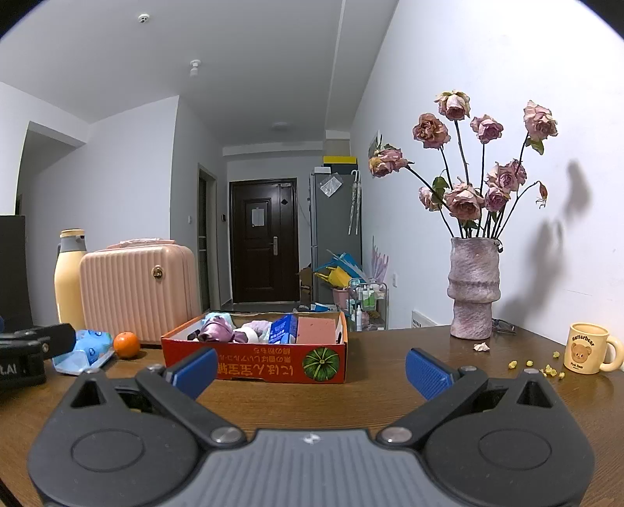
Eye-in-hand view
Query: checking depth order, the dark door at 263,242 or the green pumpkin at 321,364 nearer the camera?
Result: The green pumpkin
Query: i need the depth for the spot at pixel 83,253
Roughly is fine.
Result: Approx. 62 centimeters
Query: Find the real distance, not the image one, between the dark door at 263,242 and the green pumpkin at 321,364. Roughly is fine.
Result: Approx. 448 centimeters
